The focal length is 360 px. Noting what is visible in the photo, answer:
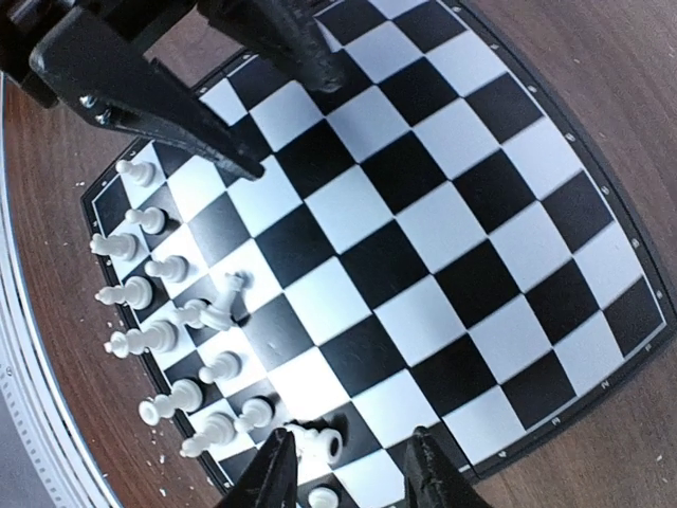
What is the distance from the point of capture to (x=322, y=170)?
174 mm

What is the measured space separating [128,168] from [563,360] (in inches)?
10.02

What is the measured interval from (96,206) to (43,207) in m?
0.108

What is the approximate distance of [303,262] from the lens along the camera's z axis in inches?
6.84

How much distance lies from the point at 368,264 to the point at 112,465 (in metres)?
0.268

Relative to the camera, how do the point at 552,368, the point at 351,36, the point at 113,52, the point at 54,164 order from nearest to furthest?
the point at 113,52 < the point at 552,368 < the point at 351,36 < the point at 54,164

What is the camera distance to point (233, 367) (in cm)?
17.5

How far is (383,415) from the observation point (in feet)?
0.532

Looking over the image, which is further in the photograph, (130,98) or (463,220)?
(463,220)

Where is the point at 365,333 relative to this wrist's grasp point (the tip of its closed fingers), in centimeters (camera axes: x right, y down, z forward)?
(0.8, -1.6, 7.4)

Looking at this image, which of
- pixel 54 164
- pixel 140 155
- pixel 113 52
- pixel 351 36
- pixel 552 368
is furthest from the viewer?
pixel 54 164

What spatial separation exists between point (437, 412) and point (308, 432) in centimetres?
6.4

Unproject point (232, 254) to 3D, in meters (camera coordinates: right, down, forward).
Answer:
(-0.058, 0.002, 0.182)

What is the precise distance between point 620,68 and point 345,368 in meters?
0.244

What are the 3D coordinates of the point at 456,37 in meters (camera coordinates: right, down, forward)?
(0.061, -0.115, 0.164)

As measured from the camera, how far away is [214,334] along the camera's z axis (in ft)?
0.596

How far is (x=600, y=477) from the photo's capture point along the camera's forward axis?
148 millimetres

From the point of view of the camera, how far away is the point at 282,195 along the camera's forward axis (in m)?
0.178

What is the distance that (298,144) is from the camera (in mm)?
178

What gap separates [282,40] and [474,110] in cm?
9.7

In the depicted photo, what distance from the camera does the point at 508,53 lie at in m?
0.158

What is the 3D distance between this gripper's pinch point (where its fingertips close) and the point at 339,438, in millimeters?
81

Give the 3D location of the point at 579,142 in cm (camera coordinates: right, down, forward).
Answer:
(11.9, -5.5, 14.9)

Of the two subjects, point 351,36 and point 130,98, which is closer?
point 130,98

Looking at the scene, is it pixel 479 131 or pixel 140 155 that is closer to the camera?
pixel 479 131

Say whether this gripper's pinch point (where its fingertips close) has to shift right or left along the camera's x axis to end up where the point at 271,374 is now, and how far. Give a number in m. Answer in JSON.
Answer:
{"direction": "left", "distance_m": 0.039}

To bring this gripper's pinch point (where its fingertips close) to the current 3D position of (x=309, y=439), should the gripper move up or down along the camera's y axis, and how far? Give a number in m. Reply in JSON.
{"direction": "down", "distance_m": 0.042}
